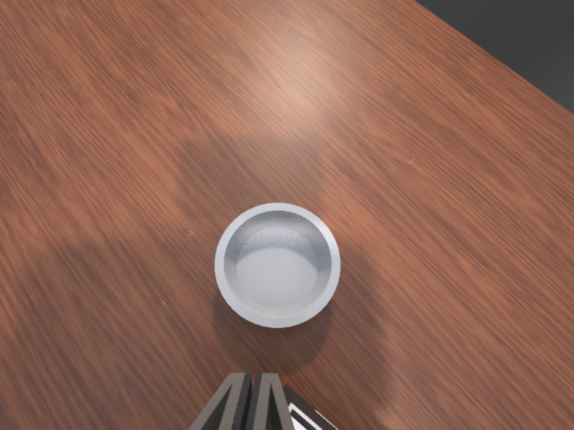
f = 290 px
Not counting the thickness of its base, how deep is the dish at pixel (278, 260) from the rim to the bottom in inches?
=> 0.5
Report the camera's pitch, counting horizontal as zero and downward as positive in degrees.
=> 69
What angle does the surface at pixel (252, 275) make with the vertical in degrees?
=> 90
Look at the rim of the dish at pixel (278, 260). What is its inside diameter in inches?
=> 1.8
